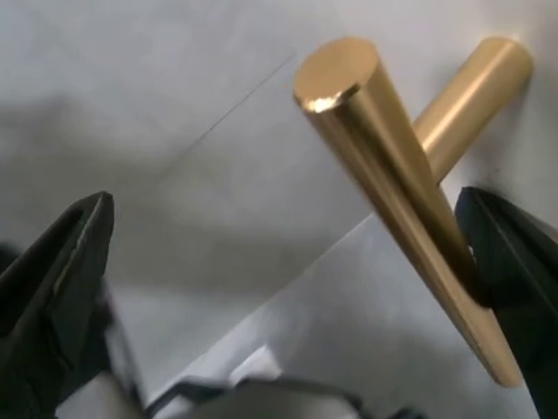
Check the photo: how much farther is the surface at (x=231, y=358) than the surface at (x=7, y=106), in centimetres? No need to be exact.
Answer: 41 cm.
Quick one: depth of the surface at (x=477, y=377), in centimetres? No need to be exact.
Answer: 67 cm.
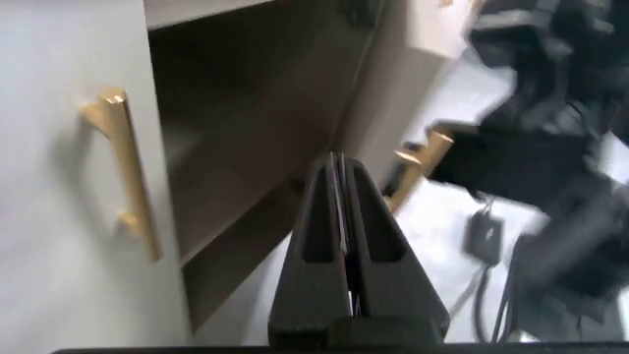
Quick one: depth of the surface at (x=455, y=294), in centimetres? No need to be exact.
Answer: 95 cm.
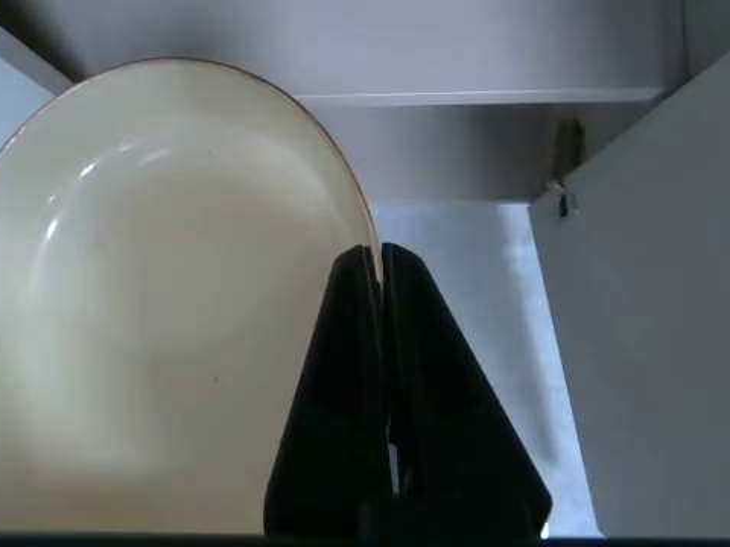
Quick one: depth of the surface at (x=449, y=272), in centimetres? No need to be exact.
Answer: 77 cm.
